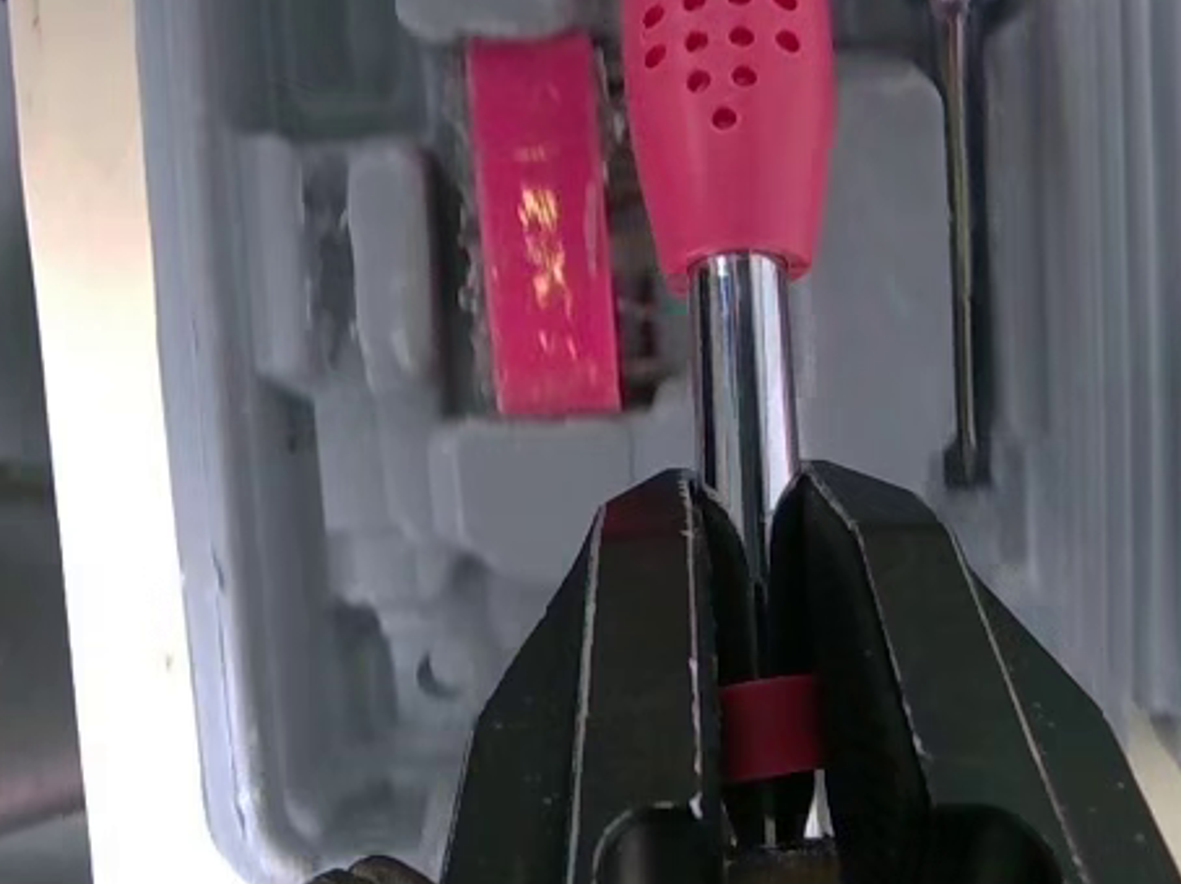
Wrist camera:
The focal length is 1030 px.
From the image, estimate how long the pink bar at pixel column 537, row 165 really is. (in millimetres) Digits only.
45
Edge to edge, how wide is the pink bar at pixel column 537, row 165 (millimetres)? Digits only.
15
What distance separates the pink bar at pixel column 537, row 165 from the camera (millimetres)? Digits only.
124
